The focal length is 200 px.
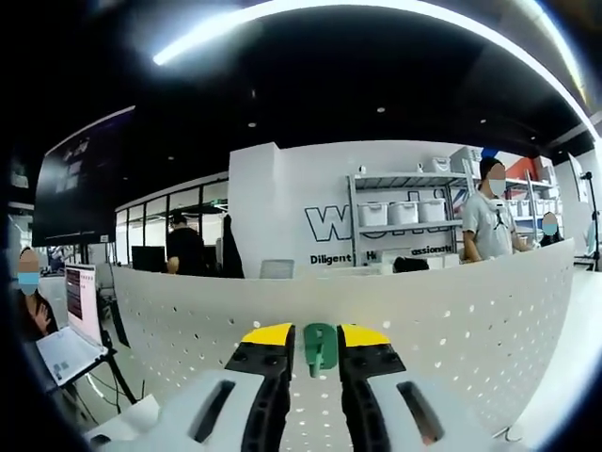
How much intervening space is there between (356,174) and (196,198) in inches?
127.13

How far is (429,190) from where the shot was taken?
255.1 cm

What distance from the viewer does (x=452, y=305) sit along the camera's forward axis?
0.120 meters

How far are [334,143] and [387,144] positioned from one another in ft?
2.599

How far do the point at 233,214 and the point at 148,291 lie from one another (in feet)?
8.765

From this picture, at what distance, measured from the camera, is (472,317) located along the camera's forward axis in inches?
4.53

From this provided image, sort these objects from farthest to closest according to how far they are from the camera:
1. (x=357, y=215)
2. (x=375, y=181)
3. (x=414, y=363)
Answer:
(x=375, y=181), (x=357, y=215), (x=414, y=363)

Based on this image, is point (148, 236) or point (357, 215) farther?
point (148, 236)

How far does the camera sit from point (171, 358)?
16.6 centimetres

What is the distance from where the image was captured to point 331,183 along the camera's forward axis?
270.9cm

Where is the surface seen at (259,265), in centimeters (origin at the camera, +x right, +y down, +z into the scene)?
(-73.2, 45.8, 259.2)

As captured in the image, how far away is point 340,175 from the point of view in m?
2.697

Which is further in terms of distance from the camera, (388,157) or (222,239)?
(388,157)

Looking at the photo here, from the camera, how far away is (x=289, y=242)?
273.1 centimetres

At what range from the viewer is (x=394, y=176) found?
6.836 ft

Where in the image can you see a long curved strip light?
[376,3]

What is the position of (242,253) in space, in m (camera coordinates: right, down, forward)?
(-0.979, 0.311, 2.603)

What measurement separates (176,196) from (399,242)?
4477mm
